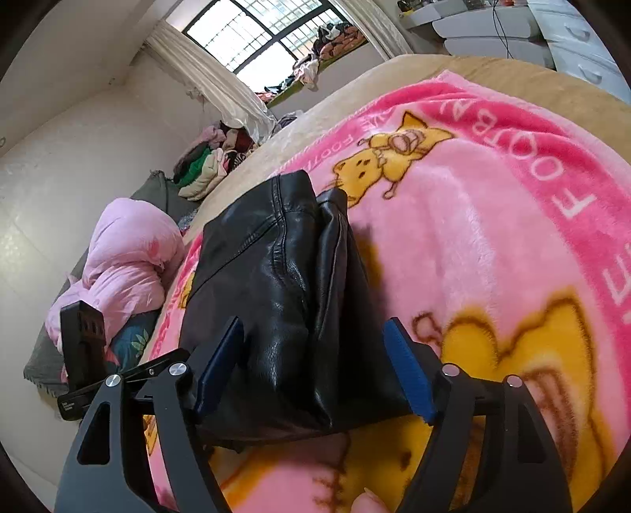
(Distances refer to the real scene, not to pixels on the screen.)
dist point 294,72 to point 214,96: 0.95 metres
additional distance point 272,84 beyond point 139,321: 1.78 metres
depth of point 319,87: 2.17 metres
depth at point 214,96: 2.03 metres
point 170,156 depth from viewpoint: 2.34 metres
sensor-to-point 266,68 distance: 2.41 metres
